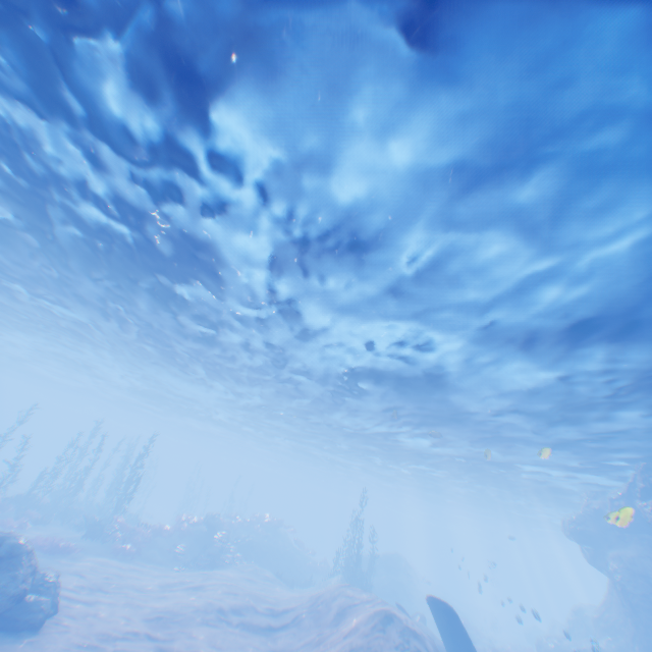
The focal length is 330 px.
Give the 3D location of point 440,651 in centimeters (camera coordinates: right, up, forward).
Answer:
(604, -1715, 1717)

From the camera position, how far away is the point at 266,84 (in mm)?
6777

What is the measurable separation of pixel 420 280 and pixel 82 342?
96.1ft

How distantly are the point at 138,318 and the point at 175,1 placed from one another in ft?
55.7

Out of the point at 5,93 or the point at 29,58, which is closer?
the point at 29,58

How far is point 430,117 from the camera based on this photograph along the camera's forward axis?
6.51m

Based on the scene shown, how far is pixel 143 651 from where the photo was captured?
36.3ft

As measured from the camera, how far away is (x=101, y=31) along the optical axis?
675cm

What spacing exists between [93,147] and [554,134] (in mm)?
11616

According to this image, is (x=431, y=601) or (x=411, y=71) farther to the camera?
(x=431, y=601)

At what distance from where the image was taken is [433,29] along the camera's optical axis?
213 inches

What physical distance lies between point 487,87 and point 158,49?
660 cm

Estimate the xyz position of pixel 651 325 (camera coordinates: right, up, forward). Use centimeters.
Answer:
(954, 1, 955)

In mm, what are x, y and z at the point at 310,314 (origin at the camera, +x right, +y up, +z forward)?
(-680, 504, 14031)

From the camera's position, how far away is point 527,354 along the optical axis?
12344 millimetres

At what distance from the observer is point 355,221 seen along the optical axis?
919 centimetres

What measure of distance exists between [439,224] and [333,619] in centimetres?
1670

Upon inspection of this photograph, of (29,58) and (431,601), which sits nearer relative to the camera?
(29,58)

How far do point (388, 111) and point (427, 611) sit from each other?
4028 cm

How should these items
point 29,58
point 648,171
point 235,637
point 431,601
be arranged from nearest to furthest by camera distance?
1. point 648,171
2. point 29,58
3. point 235,637
4. point 431,601

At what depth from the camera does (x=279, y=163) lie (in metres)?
8.27

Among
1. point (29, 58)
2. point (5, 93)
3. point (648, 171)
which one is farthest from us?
point (5, 93)

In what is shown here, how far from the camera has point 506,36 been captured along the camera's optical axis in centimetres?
524
